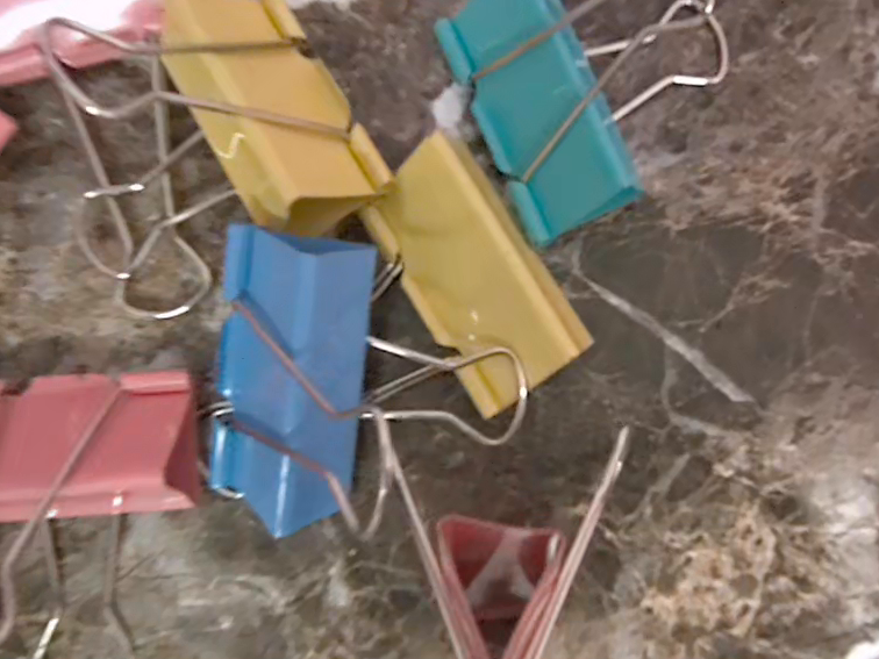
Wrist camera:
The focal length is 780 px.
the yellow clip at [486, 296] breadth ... 1 in.
